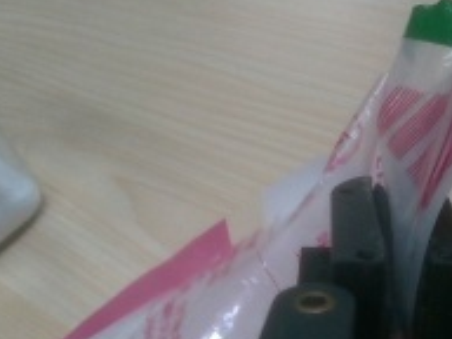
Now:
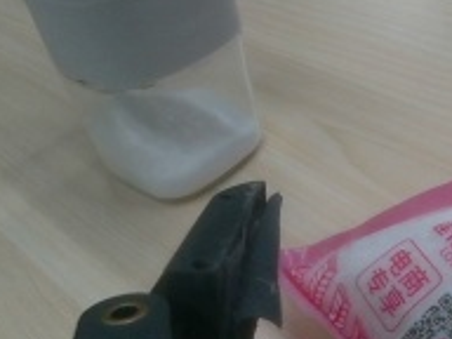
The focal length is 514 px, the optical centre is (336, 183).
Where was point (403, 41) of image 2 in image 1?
[224, 69]
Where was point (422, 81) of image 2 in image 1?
[235, 115]
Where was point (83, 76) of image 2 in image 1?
out of view
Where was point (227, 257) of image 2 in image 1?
on the gripper
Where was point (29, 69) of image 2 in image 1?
out of view
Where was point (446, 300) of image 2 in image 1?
out of view
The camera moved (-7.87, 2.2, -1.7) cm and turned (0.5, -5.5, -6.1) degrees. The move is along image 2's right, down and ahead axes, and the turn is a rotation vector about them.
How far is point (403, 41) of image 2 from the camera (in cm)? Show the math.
Same point in image 1: (224, 69)
Lens distortion: small
With the camera's turn undone = (224, 69) rotated by (-0.5, 5.5, 6.1) degrees = (287, 67)
Disparity in x = 287 - 403 = -116 px
Pixels from centre = 287 - 336 = -49 px
Depth = (focal length * move right - pixels from centre * move ahead) / disparity = (514 * (-7.87) - (-49) * (-1.7)) / (-116) = (-4045.18 - 83.3) / (-116) = -4128.48 / (-116) = 35.6 cm
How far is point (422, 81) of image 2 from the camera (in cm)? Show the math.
Same point in image 1: (235, 115)
Lens distortion: small
With the camera's turn undone = (235, 115) rotated by (-0.5, 5.5, 6.1) degrees = (293, 113)
Disparity in x = 293 - 422 = -129 px
Pixels from centre = 293 - 336 = -43 px
Depth = (focal length * move right - pixels from centre * move ahead) / disparity = (514 * (-7.87) - (-43) * (-1.7)) / (-129) = (-4045.18 - 73.1) / (-129) = -4118.28 / (-129) = 31.9 cm
